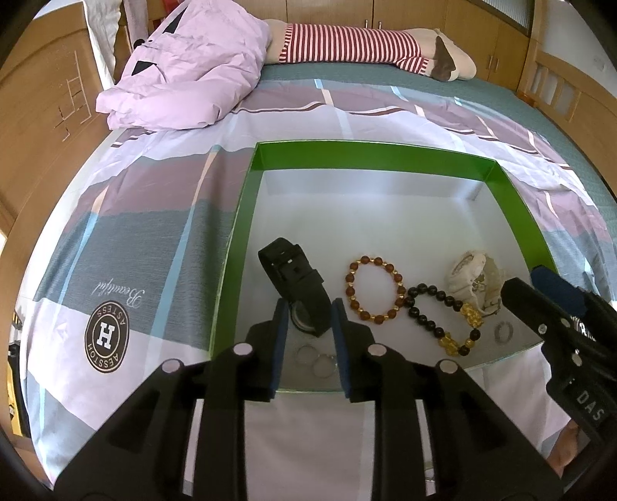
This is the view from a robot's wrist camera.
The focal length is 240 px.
distance from the black watch at (297, 281) to the striped plush toy at (347, 42)?
About 88.7 centimetres.
Can you estimate how far point (446, 65) is from the striped bedsheet at (154, 216)?
About 99.6 centimetres.
Is it the striped plush toy at (347, 42) or the white watch at (474, 274) that's closer to the camera?
The white watch.
